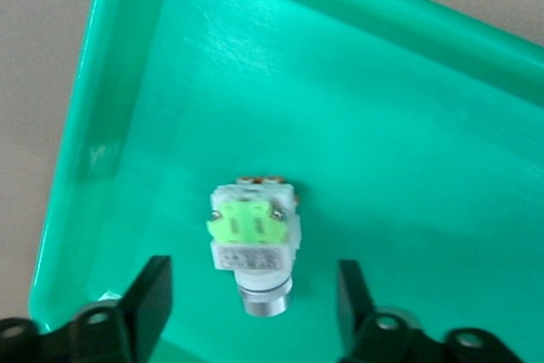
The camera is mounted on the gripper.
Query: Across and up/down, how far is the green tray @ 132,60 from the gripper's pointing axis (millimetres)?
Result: Go 60 mm left and 92 mm up.
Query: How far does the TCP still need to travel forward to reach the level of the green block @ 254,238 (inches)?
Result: Roughly 1.2 in ahead of the tips.
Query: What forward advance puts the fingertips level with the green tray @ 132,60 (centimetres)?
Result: Approx. 4.9 cm.
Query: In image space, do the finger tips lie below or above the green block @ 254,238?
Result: The finger tips appear below the green block @ 254,238 in the photo.
